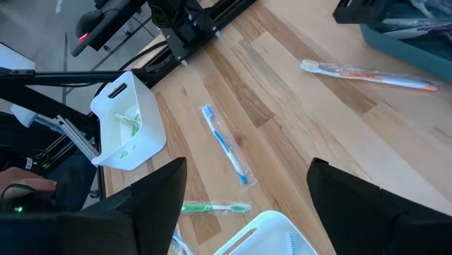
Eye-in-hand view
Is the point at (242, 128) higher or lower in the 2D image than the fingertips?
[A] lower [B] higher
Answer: B
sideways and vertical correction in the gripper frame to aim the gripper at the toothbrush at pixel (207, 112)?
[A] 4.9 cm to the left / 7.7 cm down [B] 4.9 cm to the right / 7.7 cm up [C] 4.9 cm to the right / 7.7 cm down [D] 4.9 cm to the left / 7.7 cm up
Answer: A
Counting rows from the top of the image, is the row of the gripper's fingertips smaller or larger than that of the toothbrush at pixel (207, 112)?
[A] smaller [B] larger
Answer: B
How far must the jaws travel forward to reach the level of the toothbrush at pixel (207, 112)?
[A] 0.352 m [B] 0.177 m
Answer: A
